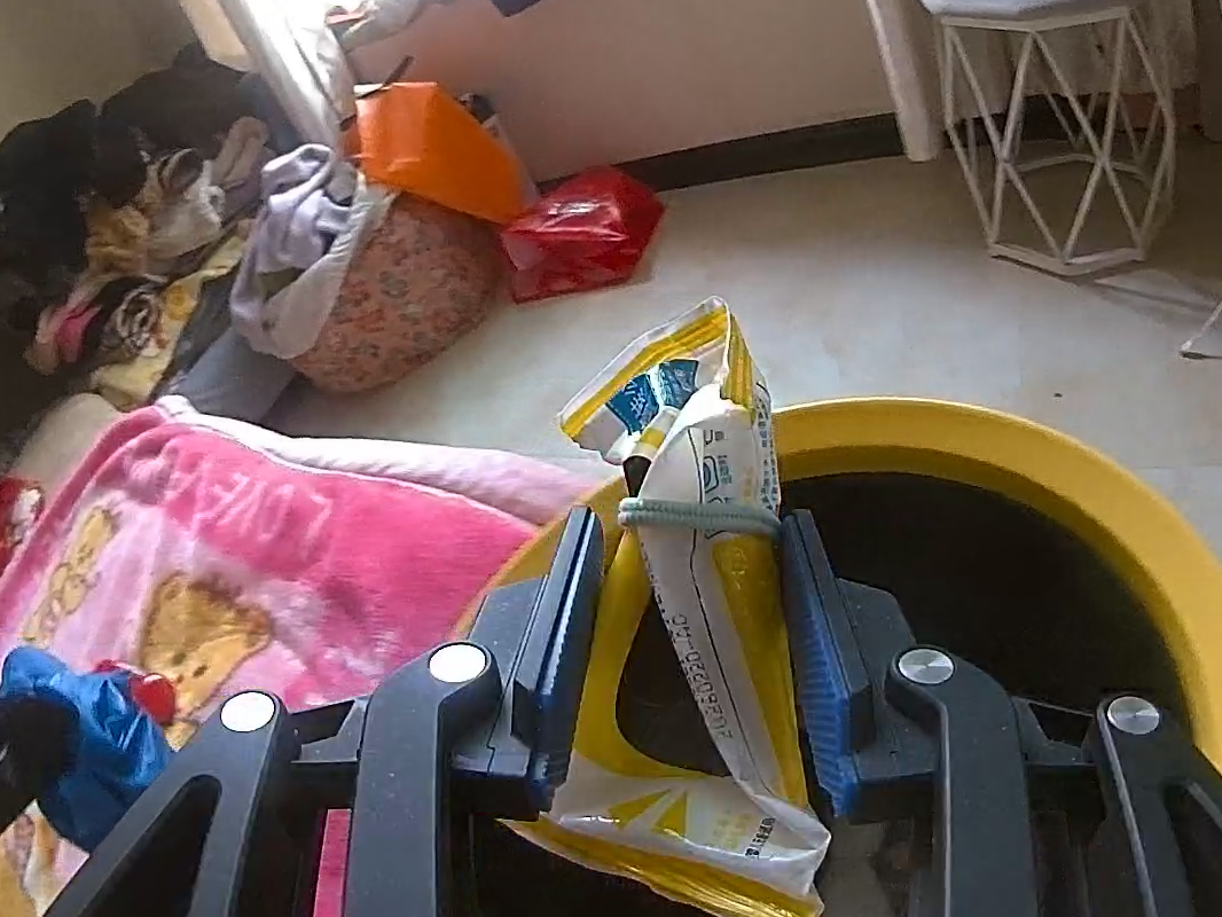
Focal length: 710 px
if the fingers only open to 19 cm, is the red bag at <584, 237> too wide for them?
Yes

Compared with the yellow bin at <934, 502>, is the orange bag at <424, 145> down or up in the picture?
Up

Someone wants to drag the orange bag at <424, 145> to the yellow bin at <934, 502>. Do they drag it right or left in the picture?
Right

